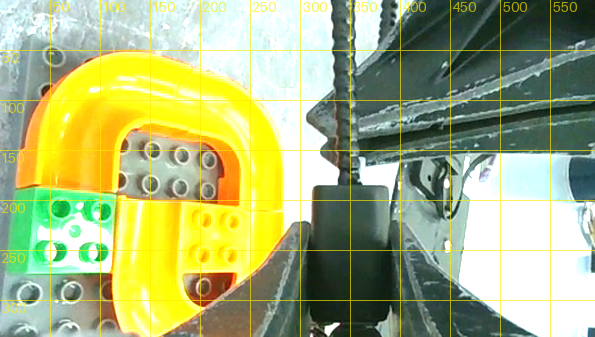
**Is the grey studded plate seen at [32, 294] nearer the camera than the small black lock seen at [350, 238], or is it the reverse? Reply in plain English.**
For the grey studded plate seen at [32, 294] versus the small black lock seen at [350, 238], closer to the camera is the small black lock.

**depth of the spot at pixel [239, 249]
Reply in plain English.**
The z-distance from the camera to the spot at pixel [239, 249] is 0.267 m.

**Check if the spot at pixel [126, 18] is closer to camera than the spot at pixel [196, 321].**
no

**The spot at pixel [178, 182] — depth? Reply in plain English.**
The spot at pixel [178, 182] has a depth from the camera of 0.271 m.

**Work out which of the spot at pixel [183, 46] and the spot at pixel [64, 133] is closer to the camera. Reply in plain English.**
When the spot at pixel [183, 46] and the spot at pixel [64, 133] are compared by distance to the camera, the closer is the spot at pixel [64, 133].

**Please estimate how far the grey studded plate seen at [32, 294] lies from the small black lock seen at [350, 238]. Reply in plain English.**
Straight-line distance, the grey studded plate seen at [32, 294] to the small black lock seen at [350, 238]: 0.150 m.

